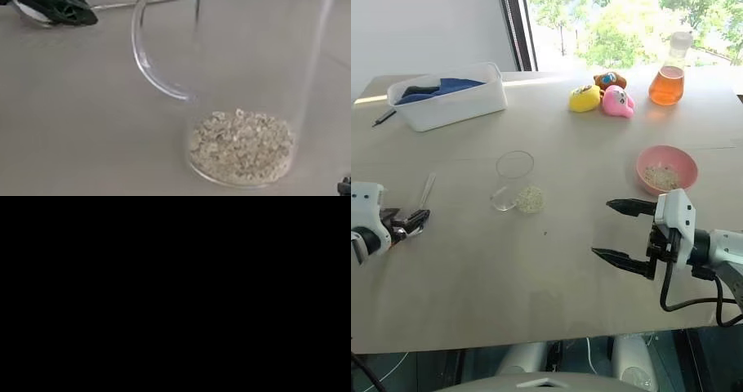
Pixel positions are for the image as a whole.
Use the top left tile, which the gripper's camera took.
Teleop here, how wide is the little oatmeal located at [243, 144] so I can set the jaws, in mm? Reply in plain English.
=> 37 mm
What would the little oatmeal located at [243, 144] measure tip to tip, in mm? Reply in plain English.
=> I'd guess 52 mm.
